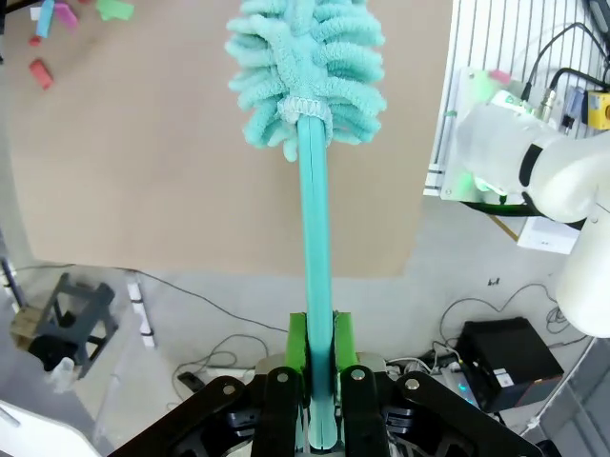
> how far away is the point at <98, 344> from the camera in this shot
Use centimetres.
152.1 centimetres.
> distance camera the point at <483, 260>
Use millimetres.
1576 millimetres.
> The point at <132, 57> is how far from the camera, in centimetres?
33.0 centimetres.
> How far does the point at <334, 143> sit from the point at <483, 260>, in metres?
1.459 metres.
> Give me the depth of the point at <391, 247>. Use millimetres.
479 millimetres.
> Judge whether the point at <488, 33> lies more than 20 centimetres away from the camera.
Yes.
